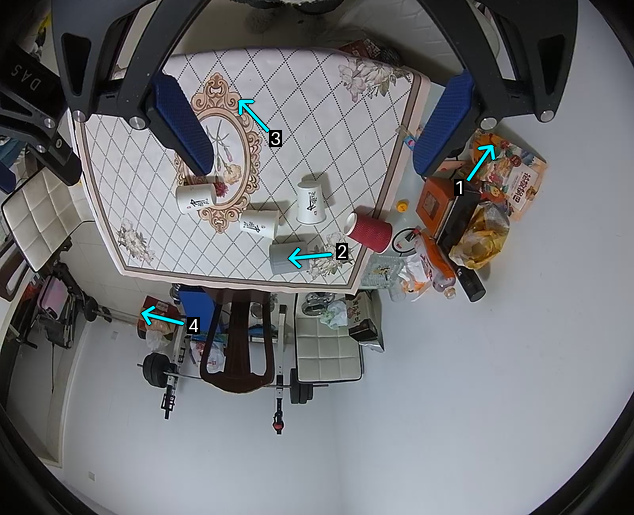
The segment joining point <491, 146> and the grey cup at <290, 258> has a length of 22.0 inches.
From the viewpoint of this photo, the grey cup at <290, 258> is 23.7 inches away.
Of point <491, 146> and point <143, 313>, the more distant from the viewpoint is point <143, 313>.
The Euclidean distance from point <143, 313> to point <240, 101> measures 83.5 inches.
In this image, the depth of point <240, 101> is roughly 15.7 inches.
